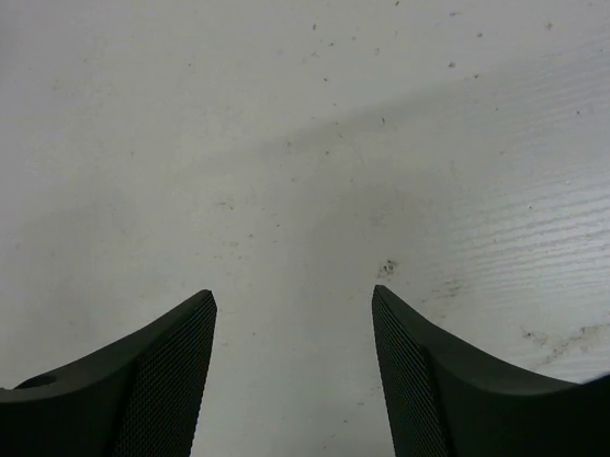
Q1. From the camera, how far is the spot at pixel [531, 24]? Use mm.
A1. 207mm

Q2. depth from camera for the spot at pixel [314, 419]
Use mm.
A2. 212mm

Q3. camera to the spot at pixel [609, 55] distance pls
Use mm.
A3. 188mm

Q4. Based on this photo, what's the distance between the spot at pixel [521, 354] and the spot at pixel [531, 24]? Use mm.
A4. 154mm

